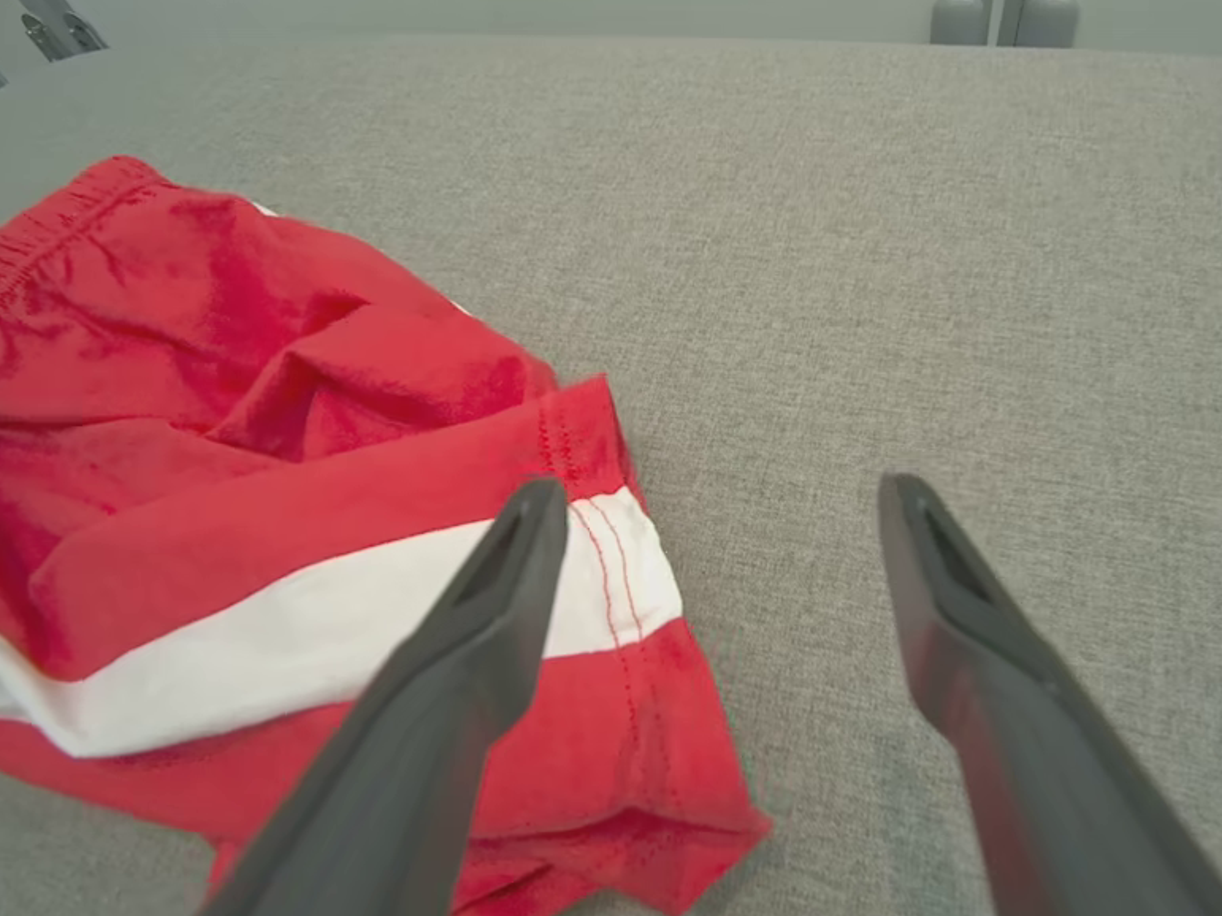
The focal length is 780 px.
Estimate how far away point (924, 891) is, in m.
0.169
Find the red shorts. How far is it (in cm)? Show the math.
Pixel: (200, 392)
Endpoints: (178, 828), (382, 254)
Apparent span = √((382 − 178)² + (828 − 254)²) = 609 px
Physical span ≈ 16.8 cm
Depth = focal length × physical span / apparent span = 780 × 16.8 / 609 = 21.5 cm
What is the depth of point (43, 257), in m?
0.232
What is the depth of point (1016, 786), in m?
0.069
